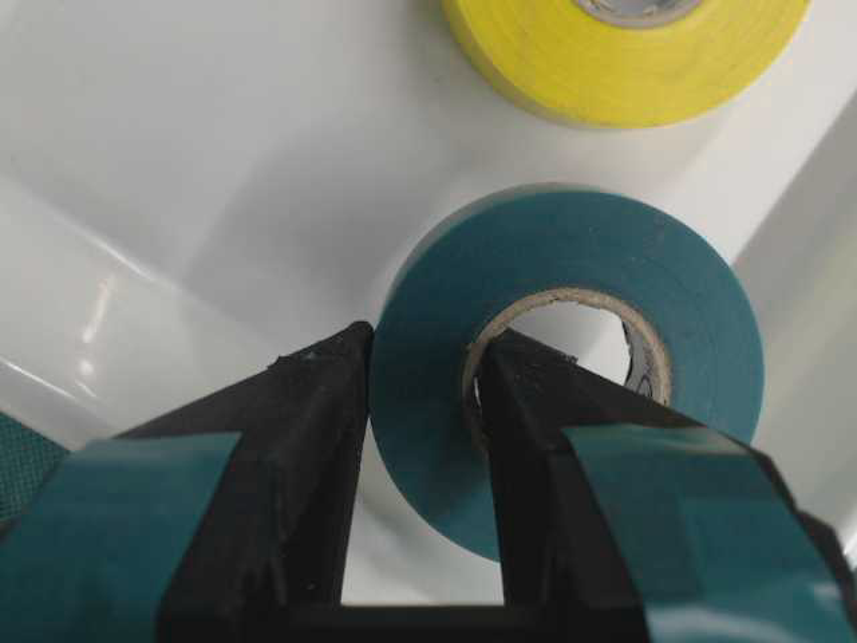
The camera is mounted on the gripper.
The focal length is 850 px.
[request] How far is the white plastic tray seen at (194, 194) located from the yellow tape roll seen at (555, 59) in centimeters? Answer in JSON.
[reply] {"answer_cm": 7.9}
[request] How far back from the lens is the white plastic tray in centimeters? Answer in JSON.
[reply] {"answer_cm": 18.1}
